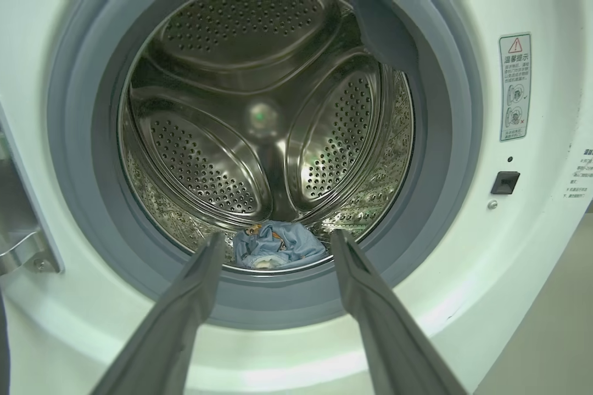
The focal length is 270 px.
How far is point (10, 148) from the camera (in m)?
0.160
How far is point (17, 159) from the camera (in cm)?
16.4
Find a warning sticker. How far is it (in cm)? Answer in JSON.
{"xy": [514, 86], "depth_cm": 19.1}
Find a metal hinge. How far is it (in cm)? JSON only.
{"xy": [0, 181], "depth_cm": 16.2}
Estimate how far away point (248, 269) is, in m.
0.337
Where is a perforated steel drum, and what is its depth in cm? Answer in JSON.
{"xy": [263, 109], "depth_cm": 47.7}
